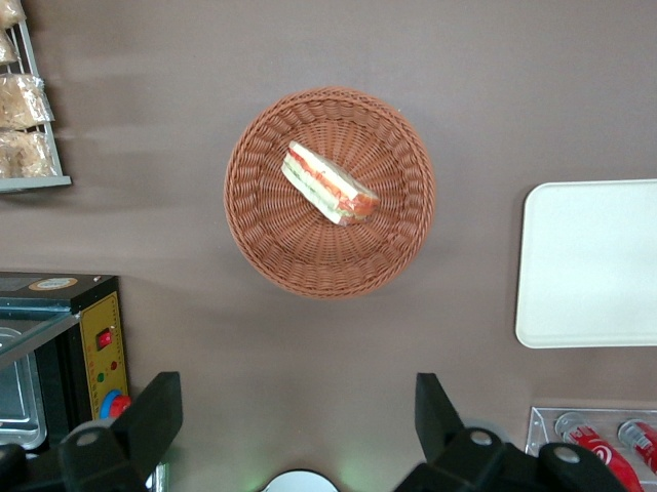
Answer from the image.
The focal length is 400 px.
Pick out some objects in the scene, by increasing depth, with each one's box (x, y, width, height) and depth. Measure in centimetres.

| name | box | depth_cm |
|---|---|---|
| bagged bread | [281, 140, 99, 85] | 48.1 |
| bagged bread | [0, 74, 53, 55] | 53.9 |
| black toaster oven | [0, 273, 130, 181] | 55.3 |
| gray metal rack | [0, 20, 72, 173] | 55.9 |
| bagged bread | [0, 131, 56, 46] | 56.0 |
| brown wicker basket | [224, 87, 211, 211] | 61.1 |
| white rectangular tray | [516, 179, 141, 169] | 61.8 |
| red soda can | [555, 412, 90, 80] | 66.4 |

